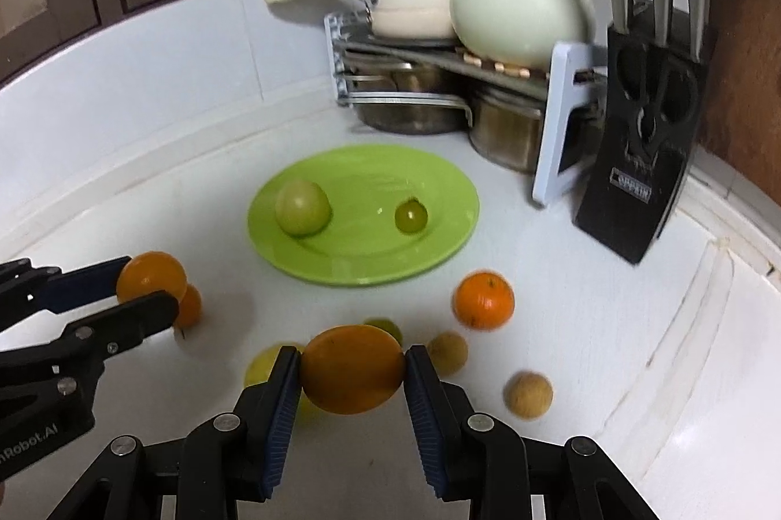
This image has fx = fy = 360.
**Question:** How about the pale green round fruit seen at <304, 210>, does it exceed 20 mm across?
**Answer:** Yes

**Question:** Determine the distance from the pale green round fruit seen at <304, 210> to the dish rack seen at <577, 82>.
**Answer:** 275 mm

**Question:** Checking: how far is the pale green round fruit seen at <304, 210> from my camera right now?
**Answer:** 301 mm

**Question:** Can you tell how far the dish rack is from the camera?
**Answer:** 245 mm

